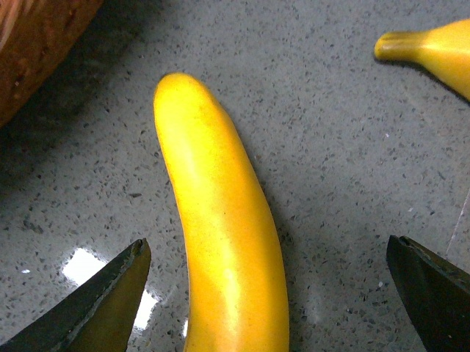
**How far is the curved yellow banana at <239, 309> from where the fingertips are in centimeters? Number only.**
2.8

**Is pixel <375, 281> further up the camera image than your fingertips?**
no

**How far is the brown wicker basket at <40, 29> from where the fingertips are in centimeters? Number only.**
14.4

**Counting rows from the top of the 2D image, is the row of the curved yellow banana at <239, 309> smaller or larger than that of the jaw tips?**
larger

